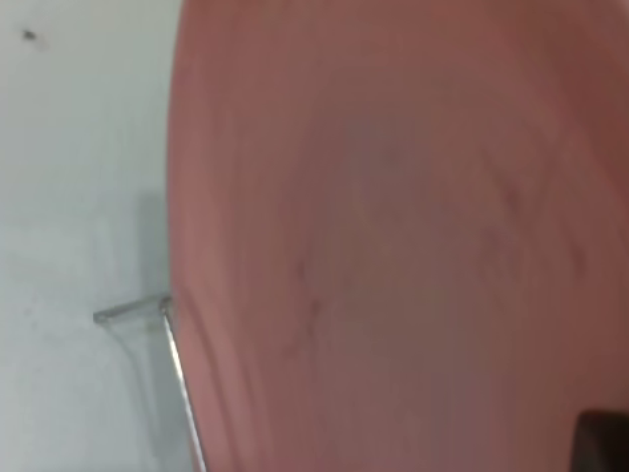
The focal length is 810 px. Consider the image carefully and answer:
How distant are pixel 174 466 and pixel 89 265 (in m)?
0.09

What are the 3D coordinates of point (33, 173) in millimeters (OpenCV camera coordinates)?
(-115, -25, 338)

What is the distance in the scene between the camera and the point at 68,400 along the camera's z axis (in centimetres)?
31.8

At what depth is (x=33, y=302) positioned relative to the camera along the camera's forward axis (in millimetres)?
324

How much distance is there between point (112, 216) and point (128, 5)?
0.10 metres

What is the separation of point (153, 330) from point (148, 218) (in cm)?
4.9

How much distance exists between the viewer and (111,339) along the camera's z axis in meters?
0.33

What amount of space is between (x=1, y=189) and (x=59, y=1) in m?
0.09

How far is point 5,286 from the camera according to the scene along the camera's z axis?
0.32 m

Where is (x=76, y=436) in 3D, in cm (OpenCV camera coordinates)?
(-9.2, 7.8, 31.5)

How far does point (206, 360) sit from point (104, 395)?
4.4 centimetres

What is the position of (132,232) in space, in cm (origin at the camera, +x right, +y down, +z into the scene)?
(-7.7, -0.2, 34.5)

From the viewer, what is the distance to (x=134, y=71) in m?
0.37

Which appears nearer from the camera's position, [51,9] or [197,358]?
[197,358]

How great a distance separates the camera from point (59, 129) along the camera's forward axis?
34.7 cm

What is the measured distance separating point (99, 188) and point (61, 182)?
0.048ft

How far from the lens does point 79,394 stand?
0.32m

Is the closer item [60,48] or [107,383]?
[107,383]

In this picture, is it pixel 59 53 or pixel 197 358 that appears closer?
pixel 197 358

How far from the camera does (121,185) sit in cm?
35.0

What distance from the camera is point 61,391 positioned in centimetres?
31.8
